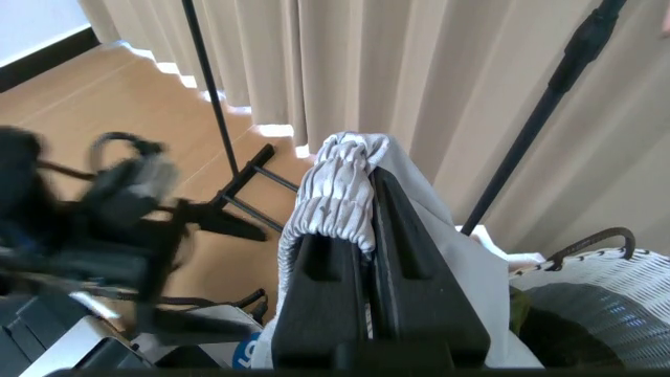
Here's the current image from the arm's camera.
The point at (631, 270) is how far from the camera in cm? Reply in plain English. Estimated at 62.4 cm.
The point at (180, 57) nearer to the lens than the point at (362, 74)? no
Checking: how far is the point at (58, 146) from my camera right now in cm? Reply in plain English. Roughly 129.9 cm from the viewpoint.
Could you estimate how far the point at (272, 45) is from the camera in cm? Reply in plain English. The depth is 99.3 cm.
How far away from the viewer does the point at (199, 268) sit in cm? Reply in plain English. The depth is 103.3 cm.
From where this photo was taken, how far away is the point at (452, 153) in cm? Reply in plain English. It's roughly 98.1 cm from the lens.
Find the real distance, not the image one, between the point at (631, 270) and the point at (58, 146). [cm] Reply in plain English. Roughly 177.8 cm.
